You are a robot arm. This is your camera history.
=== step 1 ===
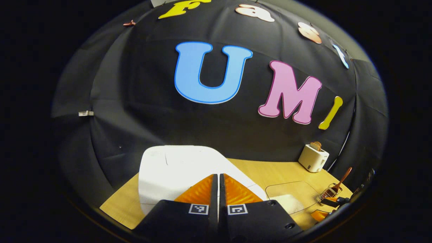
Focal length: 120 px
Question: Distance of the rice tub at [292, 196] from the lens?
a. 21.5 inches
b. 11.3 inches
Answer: b

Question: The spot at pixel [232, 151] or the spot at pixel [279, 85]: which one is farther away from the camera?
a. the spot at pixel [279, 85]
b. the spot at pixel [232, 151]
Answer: b

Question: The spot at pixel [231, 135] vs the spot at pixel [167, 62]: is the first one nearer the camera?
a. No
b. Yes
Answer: a

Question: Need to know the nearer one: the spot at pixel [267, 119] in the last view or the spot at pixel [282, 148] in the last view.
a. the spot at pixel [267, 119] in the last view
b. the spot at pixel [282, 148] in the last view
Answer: a

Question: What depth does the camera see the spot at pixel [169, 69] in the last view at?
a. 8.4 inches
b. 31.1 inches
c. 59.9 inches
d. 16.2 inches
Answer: d

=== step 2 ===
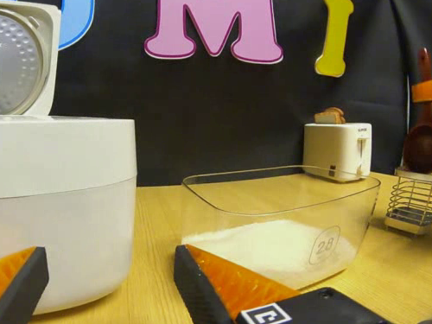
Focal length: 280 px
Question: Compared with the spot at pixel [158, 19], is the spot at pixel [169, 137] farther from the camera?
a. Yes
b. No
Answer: a

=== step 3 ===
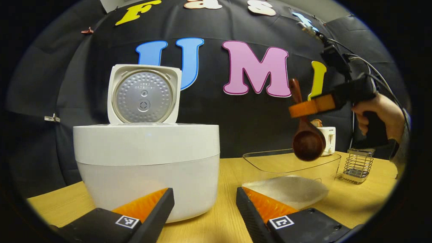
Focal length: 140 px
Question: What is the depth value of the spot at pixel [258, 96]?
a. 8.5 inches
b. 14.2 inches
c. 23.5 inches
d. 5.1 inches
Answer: c

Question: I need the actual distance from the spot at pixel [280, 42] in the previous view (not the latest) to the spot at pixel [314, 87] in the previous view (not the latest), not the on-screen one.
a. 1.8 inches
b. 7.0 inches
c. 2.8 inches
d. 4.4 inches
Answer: b

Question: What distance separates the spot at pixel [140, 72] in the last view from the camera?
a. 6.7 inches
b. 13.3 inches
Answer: b

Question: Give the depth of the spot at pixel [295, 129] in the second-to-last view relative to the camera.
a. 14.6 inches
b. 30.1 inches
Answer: b

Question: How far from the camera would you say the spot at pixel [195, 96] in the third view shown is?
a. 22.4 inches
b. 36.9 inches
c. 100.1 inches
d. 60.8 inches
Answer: a

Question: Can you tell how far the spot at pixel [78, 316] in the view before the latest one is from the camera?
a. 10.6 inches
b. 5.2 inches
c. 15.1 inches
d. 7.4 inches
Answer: d

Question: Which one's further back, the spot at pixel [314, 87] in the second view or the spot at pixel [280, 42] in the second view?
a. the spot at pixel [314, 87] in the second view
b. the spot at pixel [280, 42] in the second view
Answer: a

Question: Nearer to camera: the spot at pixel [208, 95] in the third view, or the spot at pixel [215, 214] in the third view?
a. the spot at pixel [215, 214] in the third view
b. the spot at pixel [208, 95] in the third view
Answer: a

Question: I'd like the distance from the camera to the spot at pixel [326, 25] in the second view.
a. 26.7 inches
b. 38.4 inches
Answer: a

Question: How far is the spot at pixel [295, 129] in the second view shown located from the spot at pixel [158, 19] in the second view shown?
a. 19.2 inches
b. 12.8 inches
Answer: a

